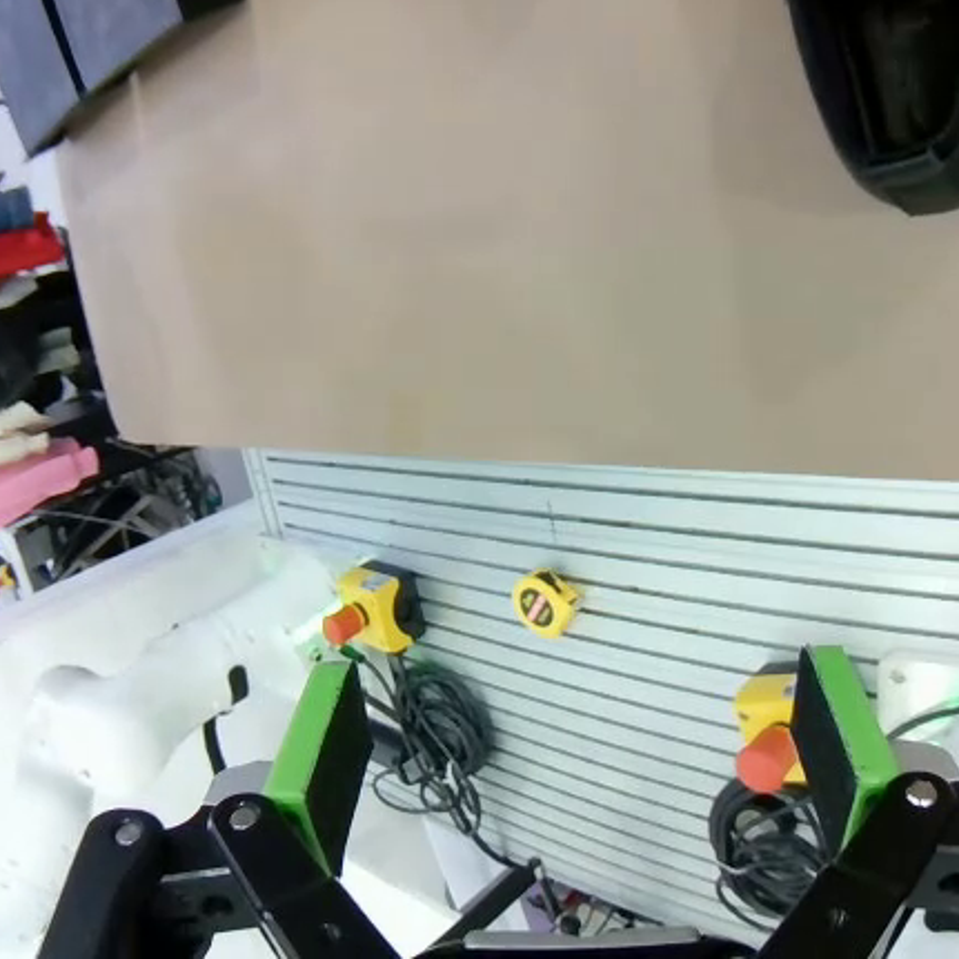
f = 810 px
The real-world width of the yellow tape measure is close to 0.060 metres.
